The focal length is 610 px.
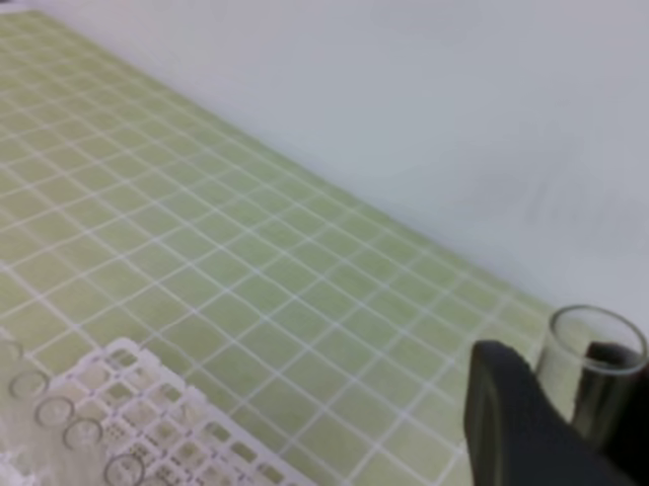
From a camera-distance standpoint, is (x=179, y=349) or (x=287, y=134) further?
(x=287, y=134)

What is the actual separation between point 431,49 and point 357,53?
3.49 inches

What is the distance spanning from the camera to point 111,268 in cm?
54.9

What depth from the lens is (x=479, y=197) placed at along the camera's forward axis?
0.622 metres

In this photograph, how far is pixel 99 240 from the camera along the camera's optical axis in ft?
1.888

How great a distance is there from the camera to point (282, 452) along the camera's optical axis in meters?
0.435

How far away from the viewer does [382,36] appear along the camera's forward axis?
0.624 metres

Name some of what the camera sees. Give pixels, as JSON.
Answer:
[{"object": "test tube", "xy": [593, 370]}]

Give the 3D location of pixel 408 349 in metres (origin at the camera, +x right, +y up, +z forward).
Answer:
(0.082, -0.078, 0.537)

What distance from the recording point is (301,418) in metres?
0.460

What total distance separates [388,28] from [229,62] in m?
0.243

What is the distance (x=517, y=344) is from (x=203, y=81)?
1.724ft

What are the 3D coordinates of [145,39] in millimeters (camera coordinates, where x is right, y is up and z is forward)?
(-235, 309, 868)

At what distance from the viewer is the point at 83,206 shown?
612mm

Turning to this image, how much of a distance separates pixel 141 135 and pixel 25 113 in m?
0.133

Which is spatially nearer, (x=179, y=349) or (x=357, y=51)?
(x=179, y=349)

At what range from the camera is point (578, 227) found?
56.8 centimetres

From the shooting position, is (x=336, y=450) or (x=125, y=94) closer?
(x=336, y=450)
